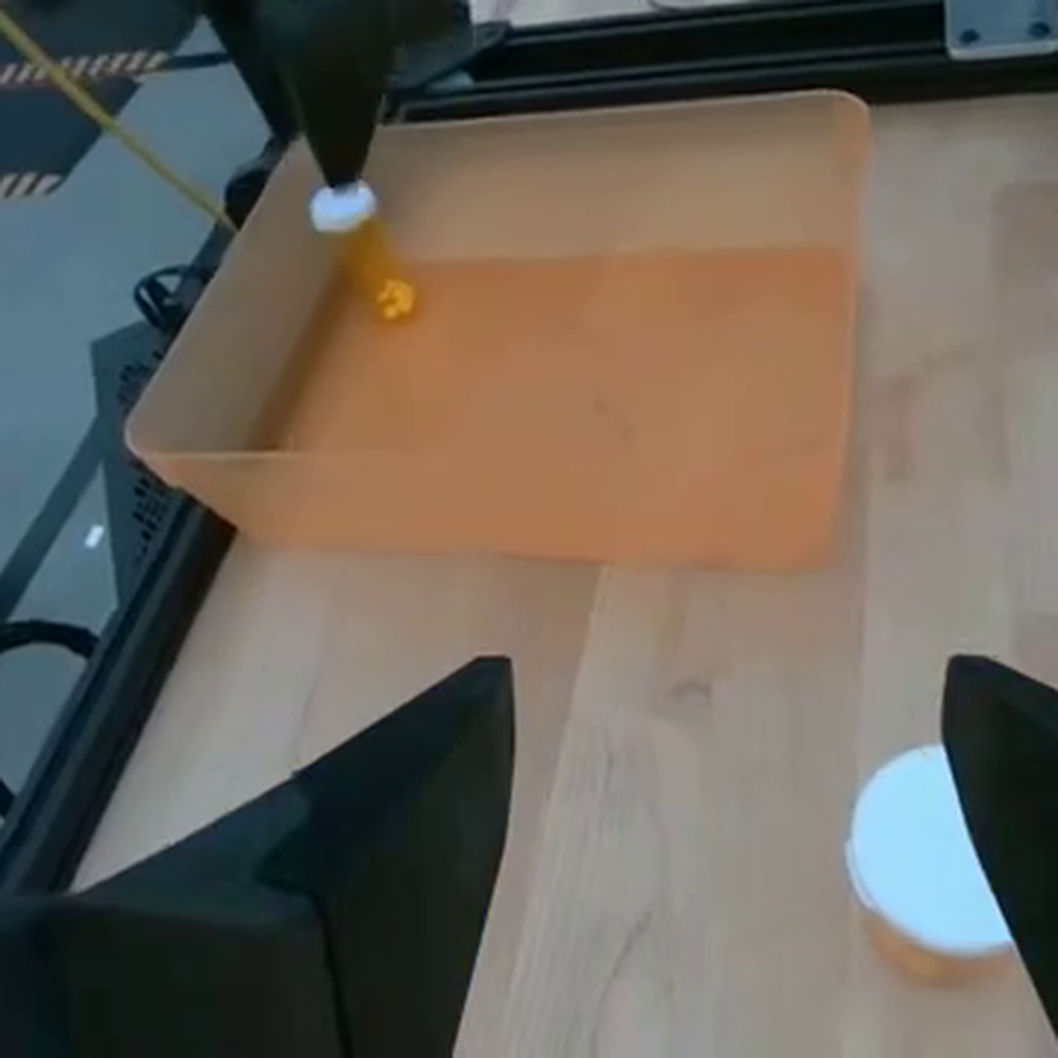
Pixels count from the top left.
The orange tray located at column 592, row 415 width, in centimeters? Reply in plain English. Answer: The span of the orange tray located at column 592, row 415 from edge to edge is 25.5 centimeters.
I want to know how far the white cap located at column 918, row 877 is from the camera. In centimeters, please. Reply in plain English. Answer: Relative to the camera, the white cap located at column 918, row 877 sits at a depth of 20.3 centimeters.
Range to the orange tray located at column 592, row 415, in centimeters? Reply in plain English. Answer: The orange tray located at column 592, row 415 sits 38.5 centimeters from the camera.
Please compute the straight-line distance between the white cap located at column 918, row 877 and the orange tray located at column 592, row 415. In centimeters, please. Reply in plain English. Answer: The actual distance between the white cap located at column 918, row 877 and the orange tray located at column 592, row 415 is close to 23.3 centimeters.
